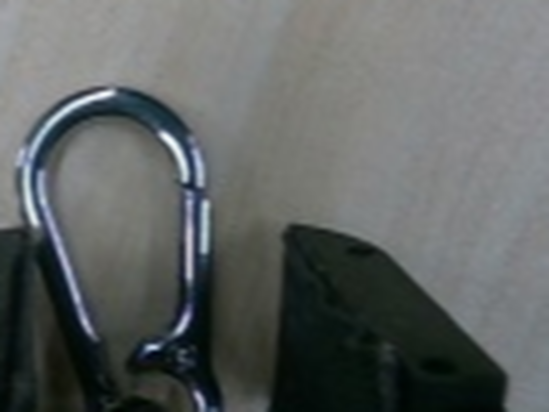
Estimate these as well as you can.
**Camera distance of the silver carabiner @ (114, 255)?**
Around 10.9 cm

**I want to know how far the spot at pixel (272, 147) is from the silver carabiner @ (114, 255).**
Around 2.3 cm

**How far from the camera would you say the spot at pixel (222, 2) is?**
Around 10.8 cm

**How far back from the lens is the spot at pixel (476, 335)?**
Around 11.8 cm

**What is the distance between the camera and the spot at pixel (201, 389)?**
Around 10.6 cm

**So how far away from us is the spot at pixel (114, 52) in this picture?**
Around 10.7 cm

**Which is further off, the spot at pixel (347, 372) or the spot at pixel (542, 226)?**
The spot at pixel (542, 226)

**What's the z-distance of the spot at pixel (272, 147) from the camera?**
Around 11.1 cm

